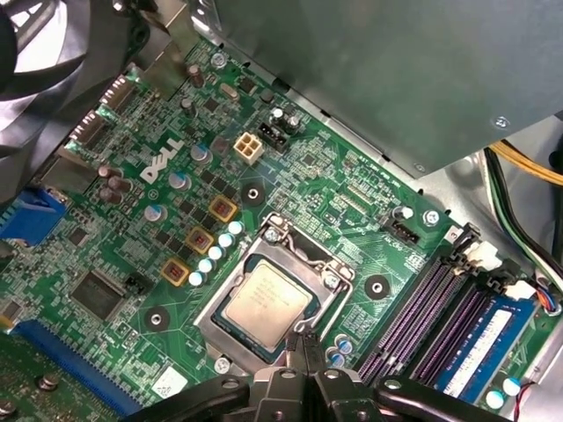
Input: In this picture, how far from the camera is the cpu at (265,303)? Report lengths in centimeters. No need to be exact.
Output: 16 centimeters
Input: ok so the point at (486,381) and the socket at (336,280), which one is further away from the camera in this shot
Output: the socket at (336,280)
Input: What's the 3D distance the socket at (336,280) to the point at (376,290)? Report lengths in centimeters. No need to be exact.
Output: 2 centimeters
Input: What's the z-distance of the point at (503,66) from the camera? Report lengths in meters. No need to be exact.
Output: 0.09 meters
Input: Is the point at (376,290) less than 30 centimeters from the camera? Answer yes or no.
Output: yes
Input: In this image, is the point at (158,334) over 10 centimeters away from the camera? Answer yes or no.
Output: yes
